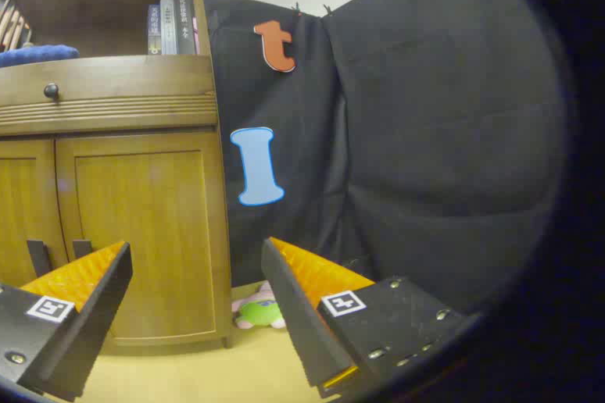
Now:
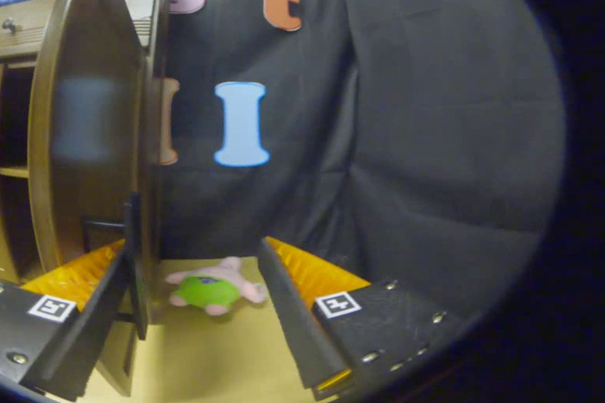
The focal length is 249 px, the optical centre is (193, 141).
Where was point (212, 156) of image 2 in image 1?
[236, 199]
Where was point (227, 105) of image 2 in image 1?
[243, 150]
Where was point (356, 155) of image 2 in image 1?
[352, 176]
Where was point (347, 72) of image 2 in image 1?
[337, 104]
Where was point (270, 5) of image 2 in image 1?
[267, 47]
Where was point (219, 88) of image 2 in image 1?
[233, 136]
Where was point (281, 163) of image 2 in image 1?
[293, 195]
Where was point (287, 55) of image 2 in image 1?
[286, 96]
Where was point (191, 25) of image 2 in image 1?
hidden
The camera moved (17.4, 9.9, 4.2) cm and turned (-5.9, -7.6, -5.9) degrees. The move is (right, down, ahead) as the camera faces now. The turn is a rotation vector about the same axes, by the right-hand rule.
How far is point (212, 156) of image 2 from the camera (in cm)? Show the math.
Match in image 1: (236, 199)
Lens distortion: too large to triangulate
Depth ≈ 75.5 cm
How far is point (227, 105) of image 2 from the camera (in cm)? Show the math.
Match in image 1: (243, 150)
Lens distortion: small
Without the rotation = (243, 150) rotated by (5.9, 7.6, 5.9) degrees = (279, 131)
Disparity in x = 279 - 227 = 52 px
Pixels from centre = 279 - 193 = 86 px
Depth = (focal length × move right - pixels from centre × move ahead) / disparity = (249 × 17.4 - 86 × 4.2) / 52 = (4332.6 - 361.2) / 52 = 3971.4 / 52 = 76.4 cm
